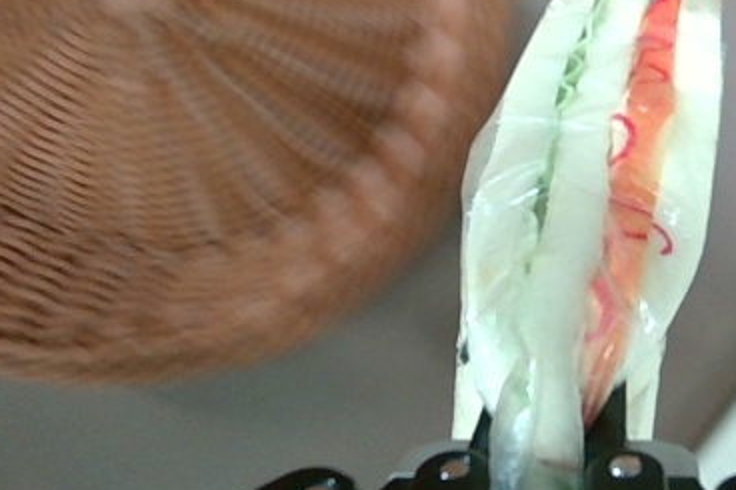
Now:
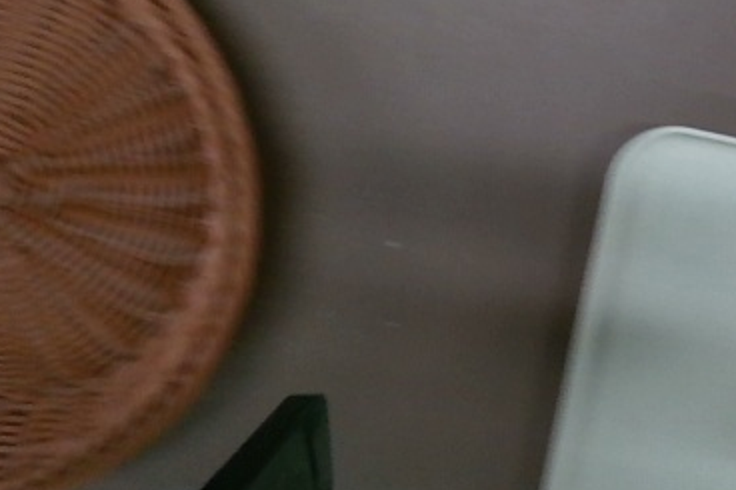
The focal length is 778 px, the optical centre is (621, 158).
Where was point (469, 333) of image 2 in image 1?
hidden
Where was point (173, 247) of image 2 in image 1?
[330, 145]
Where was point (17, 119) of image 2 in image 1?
out of view
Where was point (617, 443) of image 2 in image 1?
out of view
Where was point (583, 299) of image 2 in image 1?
out of view
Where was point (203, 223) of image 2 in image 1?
[377, 132]
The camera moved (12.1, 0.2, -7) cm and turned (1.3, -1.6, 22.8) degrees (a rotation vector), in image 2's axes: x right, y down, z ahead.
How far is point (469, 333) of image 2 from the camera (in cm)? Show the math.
Match in image 1: hidden, so can't triangulate
Depth by eye: about 40.8 cm
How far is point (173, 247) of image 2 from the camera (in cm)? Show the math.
Match in image 1: (330, 145)
Lens distortion: small
Corrected for the turn = (330, 145) rotated by (-1.3, 1.6, -22.8) degrees = (374, 271)
Parallax in x = 374 - 173 = 201 px
Pixels from centre = 374 - 621 = -247 px
Depth = (focal length * move right - pixels from centre * move ahead) / parallax = (778 * 12.1 - (-247) * (-7)) / 201 = (9413.8 - 1729) / 201 = 7684.8 / 201 = 38.2 cm
